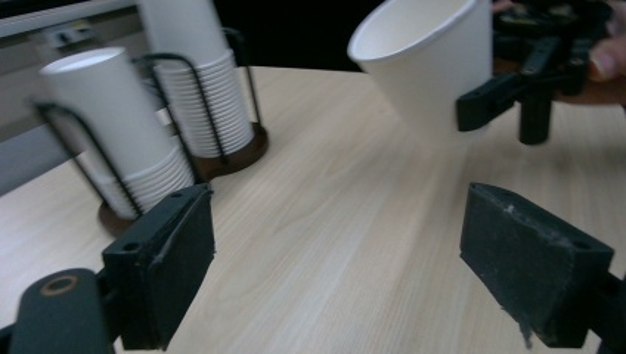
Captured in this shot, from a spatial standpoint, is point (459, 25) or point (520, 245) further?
point (459, 25)

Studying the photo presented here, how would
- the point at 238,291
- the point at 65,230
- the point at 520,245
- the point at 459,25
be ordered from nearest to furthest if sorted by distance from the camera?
the point at 520,245 → the point at 459,25 → the point at 238,291 → the point at 65,230

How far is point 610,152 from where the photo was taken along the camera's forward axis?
0.301 metres

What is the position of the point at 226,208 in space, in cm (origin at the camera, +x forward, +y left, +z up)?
(30.2, 8.0, -3.0)

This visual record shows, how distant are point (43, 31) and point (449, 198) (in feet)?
5.328

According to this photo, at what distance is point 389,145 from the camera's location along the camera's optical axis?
35.5 centimetres

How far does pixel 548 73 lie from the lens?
190 mm

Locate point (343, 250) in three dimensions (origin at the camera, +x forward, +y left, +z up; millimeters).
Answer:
(247, -24, -57)

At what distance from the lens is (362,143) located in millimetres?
363

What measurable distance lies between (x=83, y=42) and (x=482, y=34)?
1.645 metres

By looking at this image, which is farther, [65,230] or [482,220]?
[65,230]

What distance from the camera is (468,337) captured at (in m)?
0.185

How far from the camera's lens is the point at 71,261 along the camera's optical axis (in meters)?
0.270

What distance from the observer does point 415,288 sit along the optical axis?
21.4 centimetres

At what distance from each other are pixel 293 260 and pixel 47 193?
1.014ft

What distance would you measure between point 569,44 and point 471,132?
0.289 ft

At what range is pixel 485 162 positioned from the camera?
31.1cm
